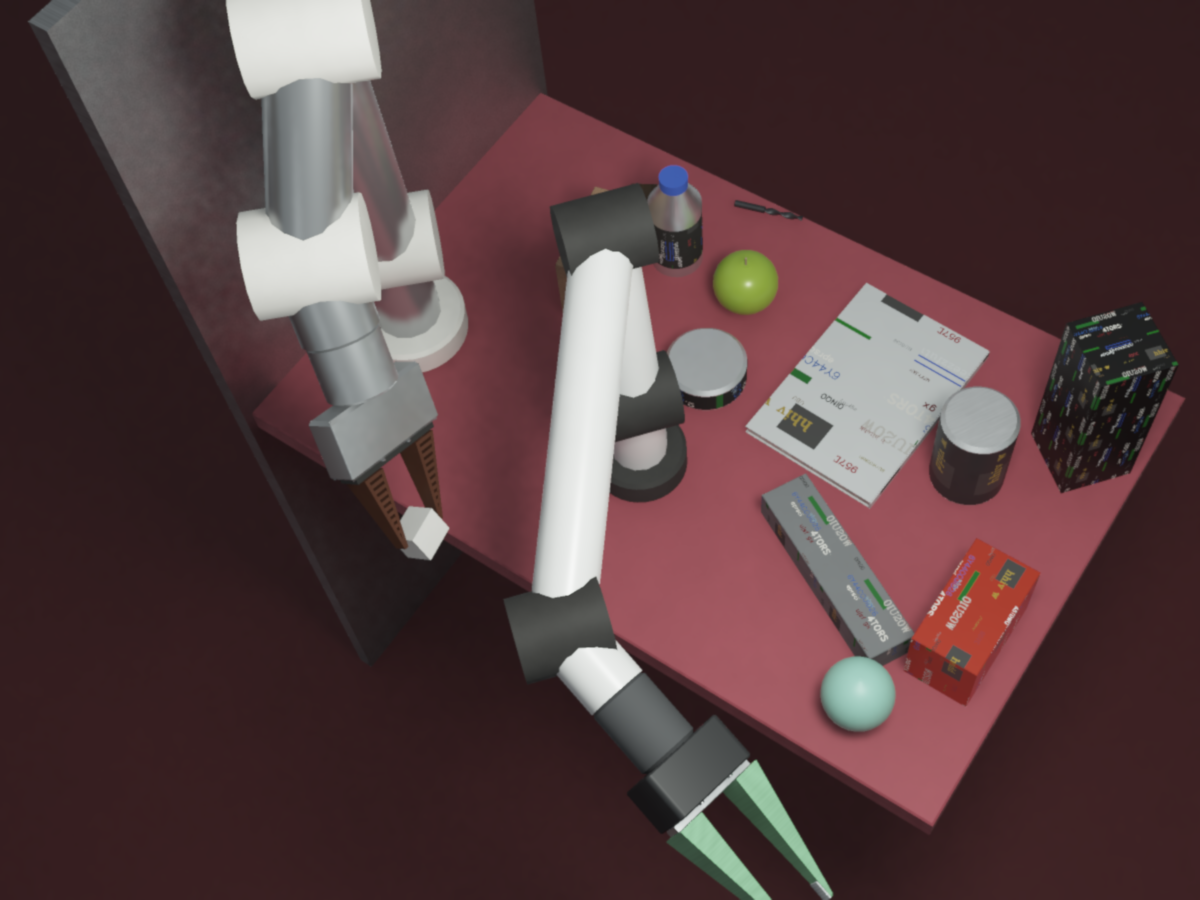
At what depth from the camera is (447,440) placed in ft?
5.350

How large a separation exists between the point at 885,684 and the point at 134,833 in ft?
3.950

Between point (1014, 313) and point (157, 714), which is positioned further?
point (1014, 313)

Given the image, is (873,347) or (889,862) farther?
(889,862)

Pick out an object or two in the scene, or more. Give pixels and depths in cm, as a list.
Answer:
- book [867, 394]: 160.9 cm
- bottle [677, 223]: 163.5 cm

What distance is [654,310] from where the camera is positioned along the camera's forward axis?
5.561 feet

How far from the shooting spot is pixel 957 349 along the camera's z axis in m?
1.628

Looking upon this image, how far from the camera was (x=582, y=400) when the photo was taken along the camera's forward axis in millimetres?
1312

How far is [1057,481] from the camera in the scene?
154.8cm

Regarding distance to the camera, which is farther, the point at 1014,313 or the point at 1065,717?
the point at 1014,313

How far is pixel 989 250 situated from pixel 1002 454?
1.146 m

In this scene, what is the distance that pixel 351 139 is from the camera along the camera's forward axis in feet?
4.102

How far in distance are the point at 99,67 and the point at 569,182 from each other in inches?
25.98

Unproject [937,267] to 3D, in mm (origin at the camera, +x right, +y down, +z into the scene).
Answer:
(544, -294, 2527)

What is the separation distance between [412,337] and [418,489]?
28.9 cm

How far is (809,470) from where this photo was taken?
1.581m

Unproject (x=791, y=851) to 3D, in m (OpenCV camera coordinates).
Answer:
(0.154, 0.324, 1.265)

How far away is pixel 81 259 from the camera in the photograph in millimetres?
2662
